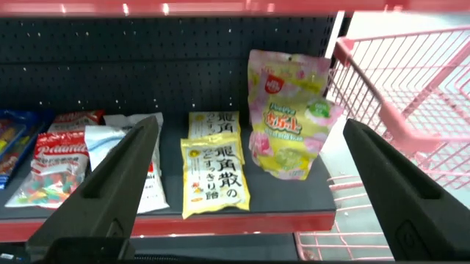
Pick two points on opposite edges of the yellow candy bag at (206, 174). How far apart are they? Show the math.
True span ≈ 11.3 cm
Endpoints: (184, 178), (241, 170)
Apparent span = sqrt((241 - 184)^2 + (178 - 170)^2) = 58 px
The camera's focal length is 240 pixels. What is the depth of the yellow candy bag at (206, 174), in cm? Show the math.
Distance = focal length * true span / apparent span = 240 * 11.3 / 58 = 46.8 cm
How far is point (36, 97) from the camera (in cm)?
57.5
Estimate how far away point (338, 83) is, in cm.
50.8
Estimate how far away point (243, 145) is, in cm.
55.4
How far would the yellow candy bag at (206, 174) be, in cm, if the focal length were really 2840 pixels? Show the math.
Distance = focal length * true span / apparent span = 2840 * 11.3 / 58 = 553.3 cm
